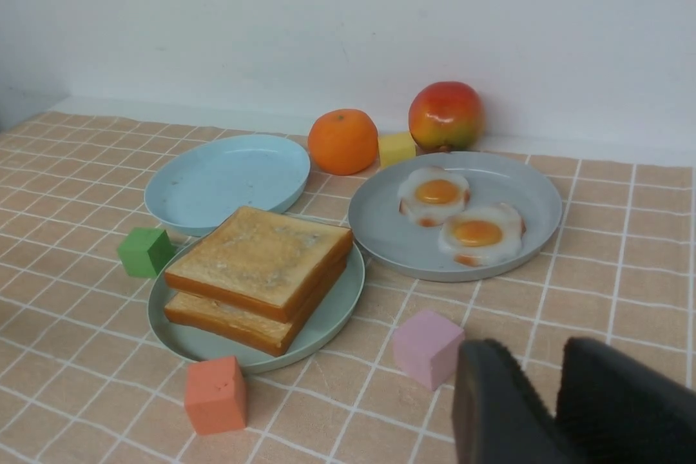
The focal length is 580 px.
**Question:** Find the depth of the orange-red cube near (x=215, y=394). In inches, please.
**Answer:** About 15.6 in.

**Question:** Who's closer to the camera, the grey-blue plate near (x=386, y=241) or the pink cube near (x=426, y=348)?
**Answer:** The closer one is the pink cube.

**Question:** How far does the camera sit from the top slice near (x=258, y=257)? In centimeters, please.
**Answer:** Looks like 48.8 cm.

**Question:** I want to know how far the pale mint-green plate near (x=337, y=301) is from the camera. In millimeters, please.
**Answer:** Somewhere near 488 mm.

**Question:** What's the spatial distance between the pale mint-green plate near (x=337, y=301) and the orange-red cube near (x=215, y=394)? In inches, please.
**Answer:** 5.4 in

